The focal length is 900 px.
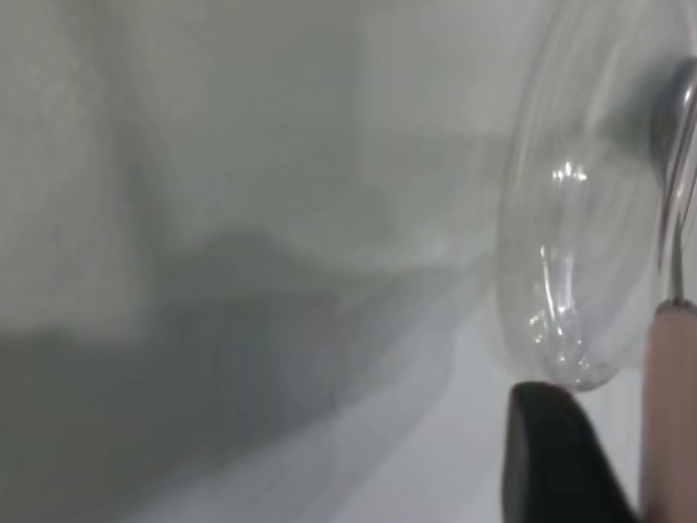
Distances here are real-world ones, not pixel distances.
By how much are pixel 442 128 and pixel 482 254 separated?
2.9cm

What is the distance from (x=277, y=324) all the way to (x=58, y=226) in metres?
0.04

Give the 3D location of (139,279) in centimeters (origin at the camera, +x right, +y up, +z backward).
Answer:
(-2.1, -0.2, -8.8)

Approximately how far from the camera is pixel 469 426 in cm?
16.4

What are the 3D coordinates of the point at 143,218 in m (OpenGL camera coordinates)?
(-0.020, 0.004, -0.087)

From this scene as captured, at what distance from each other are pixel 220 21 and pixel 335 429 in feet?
0.20

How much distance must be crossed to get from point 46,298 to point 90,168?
0.040ft

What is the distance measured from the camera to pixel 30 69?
0.238ft

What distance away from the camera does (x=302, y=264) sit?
110mm

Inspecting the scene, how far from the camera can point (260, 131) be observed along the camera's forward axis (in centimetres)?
9.7

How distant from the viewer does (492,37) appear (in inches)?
5.29

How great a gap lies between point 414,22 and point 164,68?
43mm

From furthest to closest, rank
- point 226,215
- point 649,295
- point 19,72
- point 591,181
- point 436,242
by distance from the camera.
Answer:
point 649,295
point 591,181
point 436,242
point 226,215
point 19,72

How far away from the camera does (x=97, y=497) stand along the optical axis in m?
0.09

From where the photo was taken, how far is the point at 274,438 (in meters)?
0.12

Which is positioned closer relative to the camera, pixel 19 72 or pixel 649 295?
pixel 19 72

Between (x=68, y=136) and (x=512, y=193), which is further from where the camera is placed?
(x=512, y=193)

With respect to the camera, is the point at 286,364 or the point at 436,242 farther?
the point at 436,242

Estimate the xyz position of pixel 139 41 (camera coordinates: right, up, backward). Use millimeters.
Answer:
(-19, 20, -81)

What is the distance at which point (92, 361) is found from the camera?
86 mm

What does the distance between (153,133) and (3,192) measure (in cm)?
1.6

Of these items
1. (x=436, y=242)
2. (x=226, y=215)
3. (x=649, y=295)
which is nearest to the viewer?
(x=226, y=215)

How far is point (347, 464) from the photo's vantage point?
131mm
